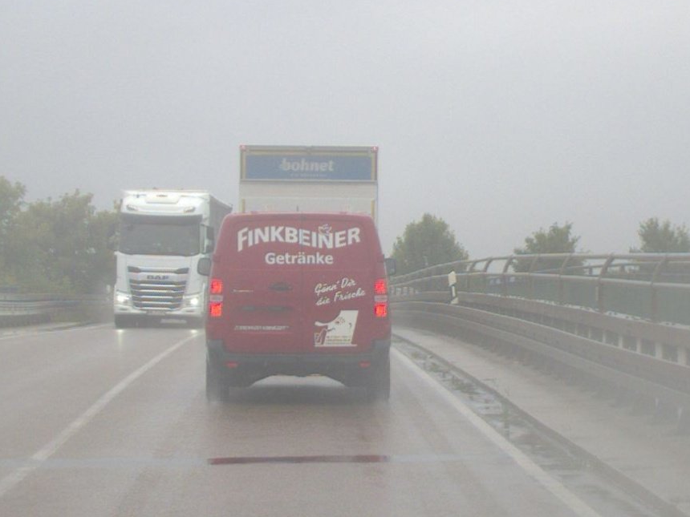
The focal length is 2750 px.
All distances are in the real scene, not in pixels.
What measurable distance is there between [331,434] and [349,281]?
1.47m

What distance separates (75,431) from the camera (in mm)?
22556

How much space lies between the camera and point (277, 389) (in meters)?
26.4

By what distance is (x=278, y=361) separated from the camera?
86.6 ft

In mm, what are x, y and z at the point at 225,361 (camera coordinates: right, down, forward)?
(-1151, 982, 26340)

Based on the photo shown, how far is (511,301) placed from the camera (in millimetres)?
42330

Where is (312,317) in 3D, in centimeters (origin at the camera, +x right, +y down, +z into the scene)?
(-31, 56, 2618)

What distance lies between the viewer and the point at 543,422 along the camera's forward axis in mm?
24776

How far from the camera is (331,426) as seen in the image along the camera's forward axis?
26453mm

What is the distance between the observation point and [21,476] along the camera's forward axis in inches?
720

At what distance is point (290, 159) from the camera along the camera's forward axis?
163ft

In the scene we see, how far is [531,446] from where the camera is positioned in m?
21.0

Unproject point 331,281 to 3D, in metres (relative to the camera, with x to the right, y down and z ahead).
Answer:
(-0.13, 0.22, 26.34)

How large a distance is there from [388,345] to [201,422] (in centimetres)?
318

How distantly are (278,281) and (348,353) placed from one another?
97 cm
